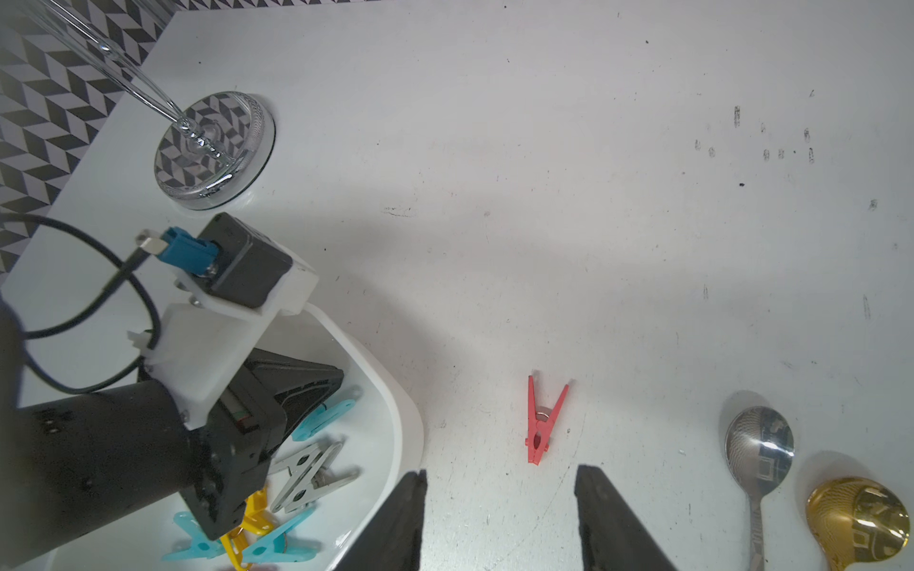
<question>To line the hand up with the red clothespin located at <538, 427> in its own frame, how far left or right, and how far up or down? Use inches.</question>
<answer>Right by 1.6 inches; down by 3.6 inches.</answer>
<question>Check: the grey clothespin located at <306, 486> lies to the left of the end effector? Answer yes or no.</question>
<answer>Yes.</answer>
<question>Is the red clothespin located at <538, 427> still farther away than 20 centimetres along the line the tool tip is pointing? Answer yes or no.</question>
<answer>No.</answer>
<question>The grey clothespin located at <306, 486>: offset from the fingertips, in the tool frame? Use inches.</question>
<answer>Left by 5.2 inches; down by 5.6 inches; forward by 3.7 inches.</answer>
